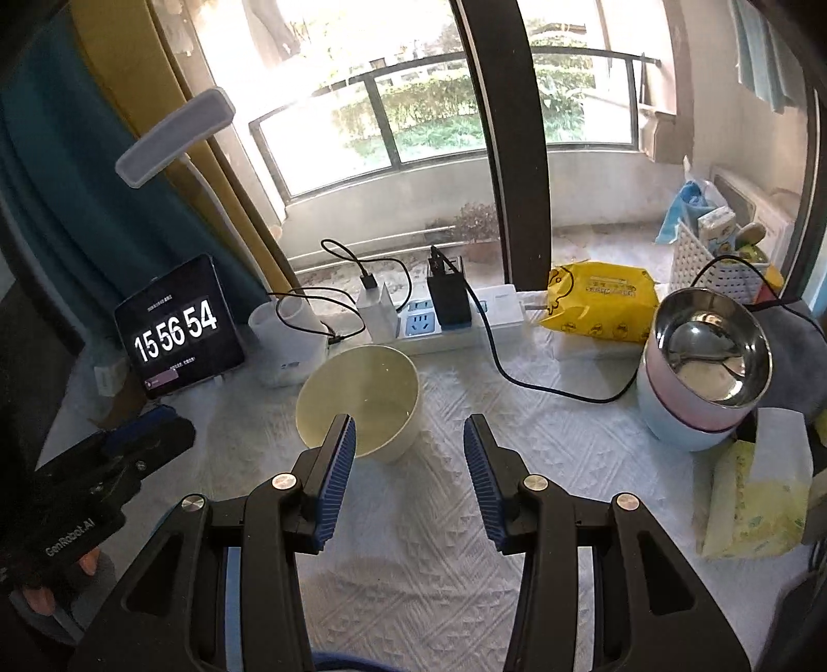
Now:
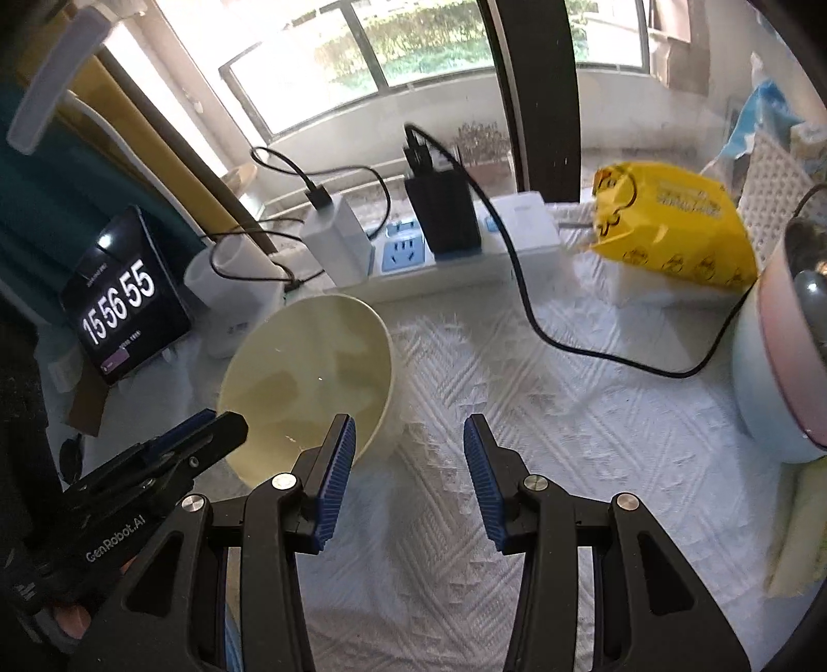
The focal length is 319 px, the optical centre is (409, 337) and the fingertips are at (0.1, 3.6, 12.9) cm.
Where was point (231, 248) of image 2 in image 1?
[292, 306]
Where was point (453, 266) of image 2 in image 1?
[453, 334]
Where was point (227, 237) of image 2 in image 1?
[287, 297]
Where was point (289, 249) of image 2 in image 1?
[332, 312]
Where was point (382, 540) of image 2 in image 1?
[399, 505]
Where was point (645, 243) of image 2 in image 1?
[573, 318]
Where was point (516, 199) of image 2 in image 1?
[497, 289]
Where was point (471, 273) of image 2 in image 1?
[464, 339]
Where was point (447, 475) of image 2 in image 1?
[445, 461]
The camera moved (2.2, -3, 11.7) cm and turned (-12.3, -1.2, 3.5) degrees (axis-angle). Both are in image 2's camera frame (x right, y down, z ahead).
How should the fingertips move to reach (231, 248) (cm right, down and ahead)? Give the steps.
In image 1: (292, 306)
Lens distortion: too large to triangulate
Estimated depth ~ 25.8 cm
Right of the camera ~ -16.7 cm
Down from the camera ~ -8.4 cm
From the fingertips = (right, down, depth) - fingertips = (-16.7, -8.4, 25.8) - (0.1, 3.6, 12.9) = (-16.8, -12.0, 12.9) cm
Between the fingers? no
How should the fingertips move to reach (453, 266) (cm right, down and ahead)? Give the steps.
In image 1: (453, 334)
Lens distortion: small
Without the rotation = (453, 334) rotated by (12.3, 1.2, -3.5) degrees = (459, 261)
Shift in x = 459 - 453 = 6 px, too small to triangulate
Estimated depth ~ 22.0 cm
Right of the camera = (x - centre x) * depth / focal length = (453 - 409) * 22.0 / 319 = 3.0 cm
Down from the camera = (y - centre y) * depth / focal length = (266 - 337) * 22.0 / 319 = -4.9 cm
From the fingertips = (right, down, depth) - fingertips = (3.0, -4.9, 22.0) - (0.1, 3.6, 12.9) = (2.9, -8.5, 9.1) cm
Between the fingers? no
